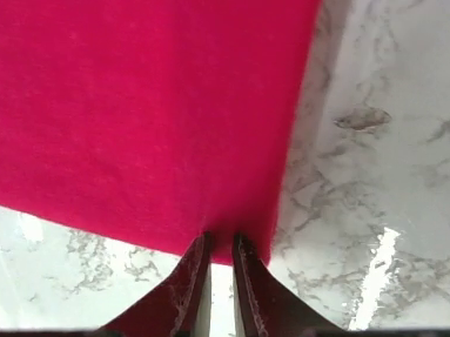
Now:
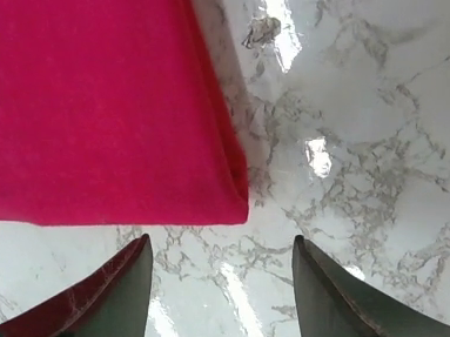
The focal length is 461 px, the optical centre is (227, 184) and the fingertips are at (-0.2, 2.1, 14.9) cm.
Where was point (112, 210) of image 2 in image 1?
[109, 224]
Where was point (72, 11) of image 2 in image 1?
[138, 4]
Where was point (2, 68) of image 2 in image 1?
out of view
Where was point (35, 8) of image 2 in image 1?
out of view
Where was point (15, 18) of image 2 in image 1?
out of view
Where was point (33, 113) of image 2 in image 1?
[25, 88]
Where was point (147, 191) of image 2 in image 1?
[165, 222]
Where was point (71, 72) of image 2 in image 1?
[104, 70]
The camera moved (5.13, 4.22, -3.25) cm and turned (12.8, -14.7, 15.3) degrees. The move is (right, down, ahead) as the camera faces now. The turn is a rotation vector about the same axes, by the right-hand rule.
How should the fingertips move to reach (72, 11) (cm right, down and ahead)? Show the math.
Same point in image 1: (138, 4)
Lens distortion: small
With the camera's turn undone = (138, 4) rotated by (-12.8, 14.7, -15.3) degrees = (230, 129)
Shift in x = 230 − 72 = 158 px
Pixels from centre = 230 − 227 = 3 px
Depth = (focal length × move right − pixels from centre × move ahead) ÷ shift = (461 × 5.13 − 3 × (-3.25)) ÷ 158 = (2364.93 − (-9.75)) ÷ 158 = 2374.68 ÷ 158 = 15.0 cm
Right of the camera = (x − centre x) × depth ÷ focal length = (72 − 227) × 15.0 ÷ 461 = -5.0 cm
Down from the camera = (y − centre y) × depth ÷ focal length = (11 − 184) × 15.0 ÷ 461 = -5.6 cm
From the fingertips = (right, down, depth) − fingertips = (-5.0, -5.6, 15.0) − (-0.2, 2.1, 14.9) = (-4.8, -7.7, 0.1) cm
Between the fingers? no
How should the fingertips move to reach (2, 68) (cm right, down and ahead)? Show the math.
Same point in image 1: out of view, so can't triangulate
Depth ≈ 17.5 cm
Right of the camera = (x − centre x) × depth ÷ focal length = (2 − 227) × 17.5 ÷ 461 = -8.5 cm
Down from the camera = (y − centre y) × depth ÷ focal length = (68 − 184) × 17.5 ÷ 461 = -4.4 cm
From the fingertips = (right, down, depth) − fingertips = (-8.5, -4.4, 17.5) − (-0.2, 2.1, 14.9) = (-8.3, -6.5, 2.6) cm
Between the fingers? no
